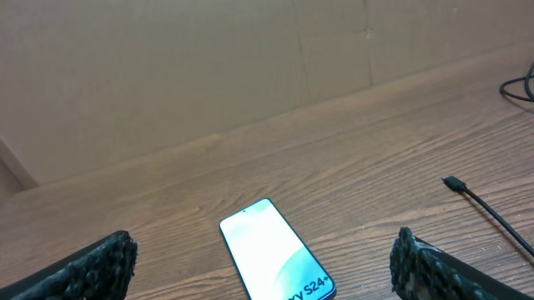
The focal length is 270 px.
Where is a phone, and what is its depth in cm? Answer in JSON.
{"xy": [282, 273], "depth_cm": 26.5}
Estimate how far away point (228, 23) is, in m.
0.533
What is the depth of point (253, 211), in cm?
35.4
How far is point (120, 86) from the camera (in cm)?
55.8
